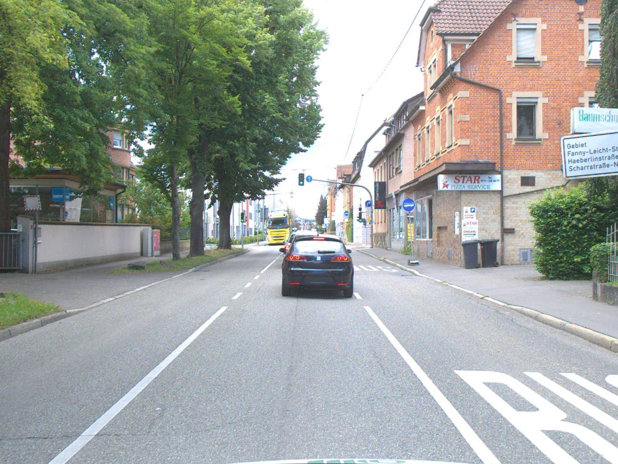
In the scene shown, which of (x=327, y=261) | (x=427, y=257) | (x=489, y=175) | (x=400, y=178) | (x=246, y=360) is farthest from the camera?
(x=400, y=178)

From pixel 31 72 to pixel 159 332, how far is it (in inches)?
374

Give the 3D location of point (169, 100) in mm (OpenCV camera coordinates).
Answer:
(-6256, -5627, 28182)

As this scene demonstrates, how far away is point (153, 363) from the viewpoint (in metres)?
7.45

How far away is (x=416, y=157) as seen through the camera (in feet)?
116

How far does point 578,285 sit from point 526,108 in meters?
13.9

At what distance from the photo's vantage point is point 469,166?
24427 mm

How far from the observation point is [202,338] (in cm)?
910

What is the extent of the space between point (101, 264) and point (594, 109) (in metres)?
21.4

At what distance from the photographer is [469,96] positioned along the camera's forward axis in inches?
993

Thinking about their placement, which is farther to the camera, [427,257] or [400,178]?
[400,178]

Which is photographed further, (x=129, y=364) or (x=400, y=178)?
(x=400, y=178)

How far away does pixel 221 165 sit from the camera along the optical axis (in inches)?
1746

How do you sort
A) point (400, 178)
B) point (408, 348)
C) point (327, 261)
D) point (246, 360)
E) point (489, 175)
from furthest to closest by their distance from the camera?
1. point (400, 178)
2. point (489, 175)
3. point (327, 261)
4. point (408, 348)
5. point (246, 360)

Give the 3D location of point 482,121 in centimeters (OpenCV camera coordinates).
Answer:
(707, -429, 2525)

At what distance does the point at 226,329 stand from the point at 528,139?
1942cm

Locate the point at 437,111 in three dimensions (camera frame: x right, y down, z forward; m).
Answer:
(6.20, -5.55, 30.01)

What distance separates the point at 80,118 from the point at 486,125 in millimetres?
15420

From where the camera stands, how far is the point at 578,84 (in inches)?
996

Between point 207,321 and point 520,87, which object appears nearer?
point 207,321

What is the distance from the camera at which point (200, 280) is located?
20701 millimetres

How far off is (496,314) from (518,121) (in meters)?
17.9

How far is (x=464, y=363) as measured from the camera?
24.3 ft
